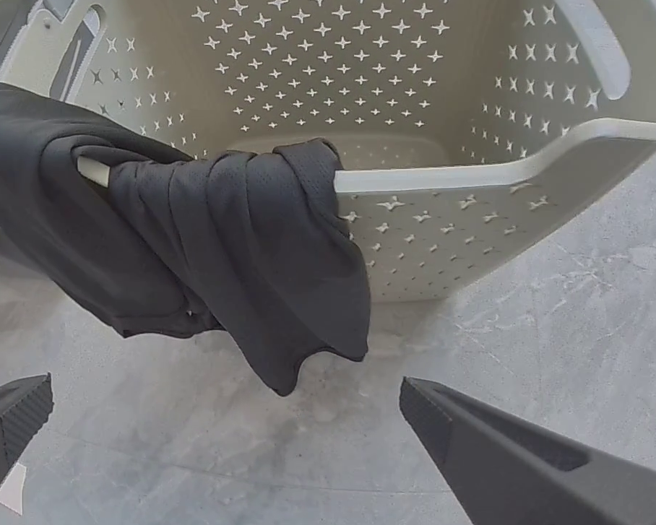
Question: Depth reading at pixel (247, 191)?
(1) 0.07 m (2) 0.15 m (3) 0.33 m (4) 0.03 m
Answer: 2

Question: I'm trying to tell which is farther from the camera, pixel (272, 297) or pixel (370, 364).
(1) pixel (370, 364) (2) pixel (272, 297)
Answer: 1

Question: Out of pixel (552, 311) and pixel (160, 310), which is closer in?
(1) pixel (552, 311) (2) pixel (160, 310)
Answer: 2

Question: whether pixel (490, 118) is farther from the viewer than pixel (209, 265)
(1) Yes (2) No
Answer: 1

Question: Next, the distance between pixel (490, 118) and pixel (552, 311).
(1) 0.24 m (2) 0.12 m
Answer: 1

